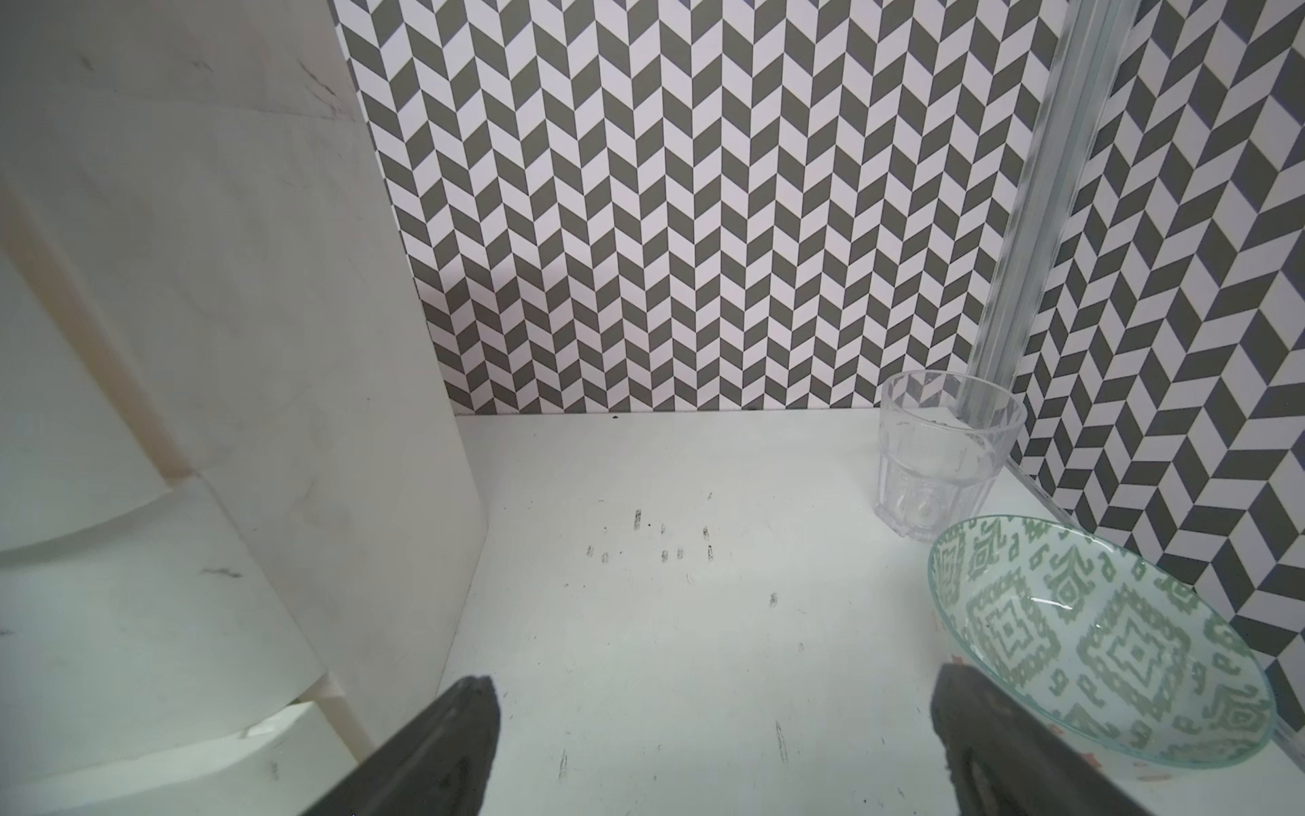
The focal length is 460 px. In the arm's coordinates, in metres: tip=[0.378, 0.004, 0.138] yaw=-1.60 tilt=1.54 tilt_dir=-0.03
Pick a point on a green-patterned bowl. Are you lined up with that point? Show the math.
Green-patterned bowl: pixel (1098, 638)
Where the gripper would land if lowered vertically: below the image
Error right in the image ≈ 0.201 m
Error up in the image ≈ 0.091 m
Image right, in the arm's axes = (cos(yaw), sin(yaw)) = (cos(-1.60), sin(-1.60)) = (-0.029, -1.000)
Image up, in the arm's axes = (-sin(yaw), cos(yaw)) = (1.000, -0.029)
Move = error right · image right + error up · image up = 0.201 · (-0.029, -1.000) + 0.091 · (1.000, -0.029) = (0.085, -0.204) m
Goal = tip + move = (0.378, 0.004) + (0.085, -0.204) = (0.463, -0.200) m
Length of the move = √(0.085² + (-0.204)²) = 0.221 m
Lined up (within 0.02 m)? 0.221 ≥ 0.02, so no
